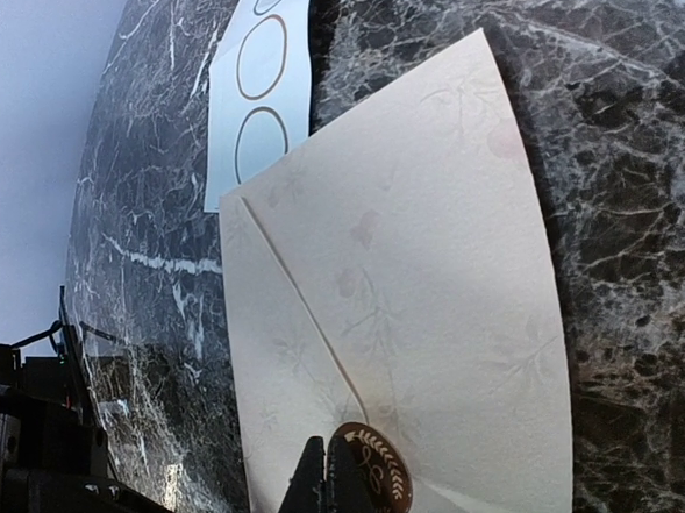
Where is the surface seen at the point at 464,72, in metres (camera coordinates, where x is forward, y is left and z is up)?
(0.079, -0.027, 0.040)

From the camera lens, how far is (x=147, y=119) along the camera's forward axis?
0.244 meters

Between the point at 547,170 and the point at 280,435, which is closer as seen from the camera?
the point at 547,170

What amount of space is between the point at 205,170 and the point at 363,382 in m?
0.117

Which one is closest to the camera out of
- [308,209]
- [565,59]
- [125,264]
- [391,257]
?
[565,59]

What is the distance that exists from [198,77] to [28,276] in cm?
53.9

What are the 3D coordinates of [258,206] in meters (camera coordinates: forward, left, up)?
(0.130, 0.028, 0.017)

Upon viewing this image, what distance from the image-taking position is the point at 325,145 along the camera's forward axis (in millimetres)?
109

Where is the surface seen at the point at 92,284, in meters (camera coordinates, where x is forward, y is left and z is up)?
(0.335, 0.243, -0.028)

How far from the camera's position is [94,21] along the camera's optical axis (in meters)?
0.442

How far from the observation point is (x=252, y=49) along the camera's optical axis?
139 mm

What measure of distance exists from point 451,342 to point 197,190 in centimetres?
13.4

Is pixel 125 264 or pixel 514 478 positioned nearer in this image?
pixel 514 478

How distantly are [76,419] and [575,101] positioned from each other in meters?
0.195

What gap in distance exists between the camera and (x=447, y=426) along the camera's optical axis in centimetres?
7.6

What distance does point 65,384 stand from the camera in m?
0.379

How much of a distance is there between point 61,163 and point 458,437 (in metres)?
0.623

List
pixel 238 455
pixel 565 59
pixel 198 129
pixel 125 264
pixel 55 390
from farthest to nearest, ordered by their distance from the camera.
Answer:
pixel 55 390 > pixel 125 264 > pixel 198 129 > pixel 238 455 > pixel 565 59

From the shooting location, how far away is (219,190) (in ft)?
0.500

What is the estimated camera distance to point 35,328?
0.521 meters

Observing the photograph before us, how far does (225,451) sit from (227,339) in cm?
4.7

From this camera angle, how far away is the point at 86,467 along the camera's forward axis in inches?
4.75

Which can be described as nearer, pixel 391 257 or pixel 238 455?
pixel 391 257
